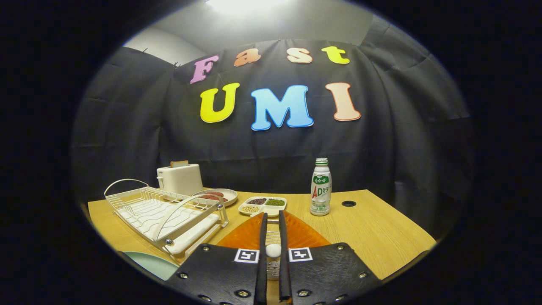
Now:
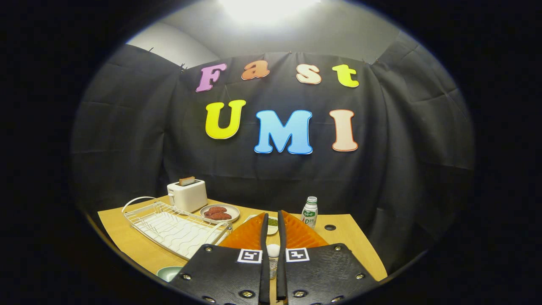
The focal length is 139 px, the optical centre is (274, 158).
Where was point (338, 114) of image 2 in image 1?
[334, 86]
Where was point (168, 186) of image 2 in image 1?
[158, 169]
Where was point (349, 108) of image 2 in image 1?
[344, 81]
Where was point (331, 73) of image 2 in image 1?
[321, 53]
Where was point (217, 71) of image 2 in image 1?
[210, 62]
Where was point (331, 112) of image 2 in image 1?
[327, 86]
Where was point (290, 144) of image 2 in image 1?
[289, 117]
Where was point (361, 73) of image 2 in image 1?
[350, 52]
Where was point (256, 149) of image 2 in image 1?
[254, 126]
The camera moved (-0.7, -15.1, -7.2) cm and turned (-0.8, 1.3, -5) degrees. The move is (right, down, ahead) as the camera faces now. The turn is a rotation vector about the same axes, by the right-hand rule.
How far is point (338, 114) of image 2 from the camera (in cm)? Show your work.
Match in image 1: (334, 86)
Lens distortion: too large to triangulate
Estimated depth: about 70.9 cm
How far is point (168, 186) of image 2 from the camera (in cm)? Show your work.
Match in image 1: (158, 169)
Lens distortion: too large to triangulate
Estimated depth: about 49.4 cm
